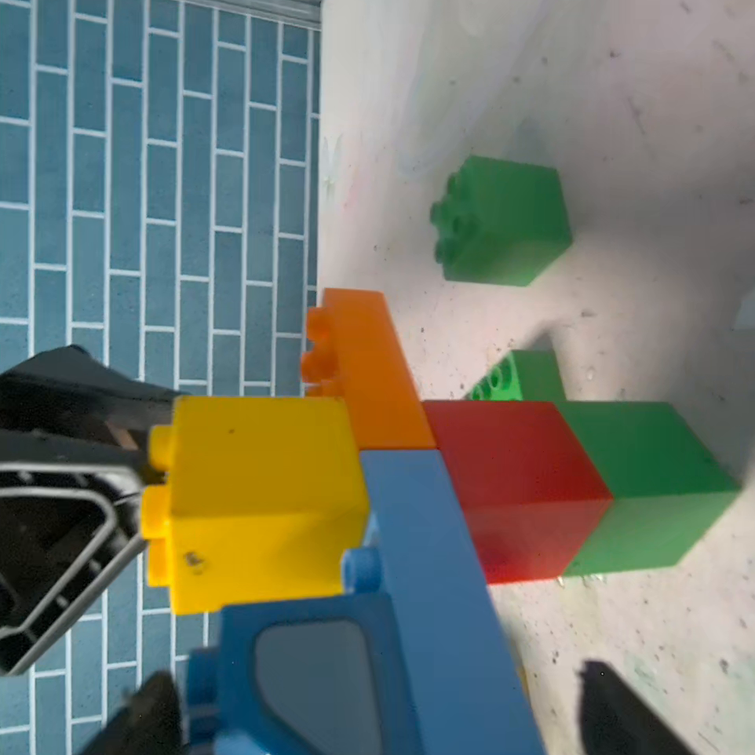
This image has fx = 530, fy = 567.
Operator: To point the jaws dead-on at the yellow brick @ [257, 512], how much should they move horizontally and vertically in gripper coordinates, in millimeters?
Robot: Left: 21 millimeters; up: 23 millimeters
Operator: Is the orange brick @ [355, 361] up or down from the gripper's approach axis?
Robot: Up
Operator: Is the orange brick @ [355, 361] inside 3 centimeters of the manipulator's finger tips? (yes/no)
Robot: No
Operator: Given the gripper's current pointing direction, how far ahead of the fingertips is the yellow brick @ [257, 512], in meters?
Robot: ~0.017 meters
